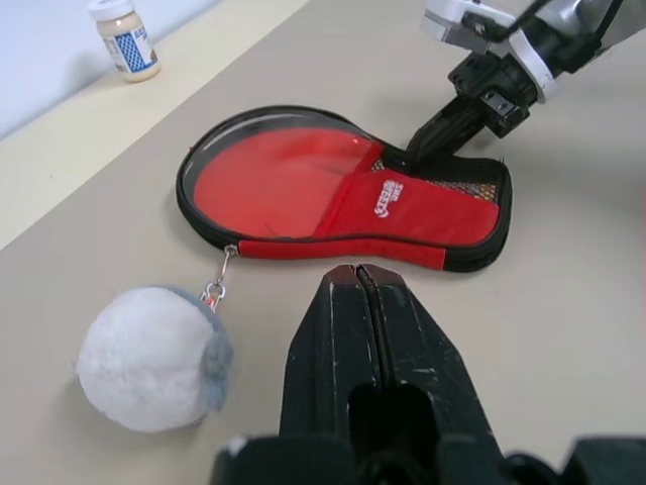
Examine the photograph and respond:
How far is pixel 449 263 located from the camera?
269 millimetres

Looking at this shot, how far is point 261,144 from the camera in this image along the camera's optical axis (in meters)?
0.373

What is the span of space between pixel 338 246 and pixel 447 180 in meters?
0.113

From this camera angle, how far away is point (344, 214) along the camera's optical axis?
0.987 ft

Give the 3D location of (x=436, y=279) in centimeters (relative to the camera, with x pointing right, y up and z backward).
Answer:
(8.0, -2.5, -28.1)

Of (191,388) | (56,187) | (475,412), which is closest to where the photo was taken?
(475,412)

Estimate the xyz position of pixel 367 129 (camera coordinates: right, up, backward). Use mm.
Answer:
(45, 115, -400)

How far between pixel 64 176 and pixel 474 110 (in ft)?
1.310

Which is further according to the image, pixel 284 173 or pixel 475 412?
pixel 284 173

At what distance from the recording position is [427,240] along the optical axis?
27.2 centimetres

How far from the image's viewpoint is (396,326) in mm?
68

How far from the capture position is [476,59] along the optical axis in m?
0.296

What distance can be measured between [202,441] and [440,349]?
0.587ft

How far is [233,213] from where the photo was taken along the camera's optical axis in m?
0.315

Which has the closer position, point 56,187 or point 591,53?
point 591,53

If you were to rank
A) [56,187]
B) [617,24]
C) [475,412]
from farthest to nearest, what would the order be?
1. [56,187]
2. [617,24]
3. [475,412]

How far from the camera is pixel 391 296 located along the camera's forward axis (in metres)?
0.075

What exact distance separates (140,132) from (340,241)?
1.019ft

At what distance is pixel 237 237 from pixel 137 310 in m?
0.109

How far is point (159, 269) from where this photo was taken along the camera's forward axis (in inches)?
11.70

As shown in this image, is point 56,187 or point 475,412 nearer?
point 475,412

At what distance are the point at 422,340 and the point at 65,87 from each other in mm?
682

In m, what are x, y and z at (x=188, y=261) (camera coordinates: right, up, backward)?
(-0.101, -0.013, -0.299)
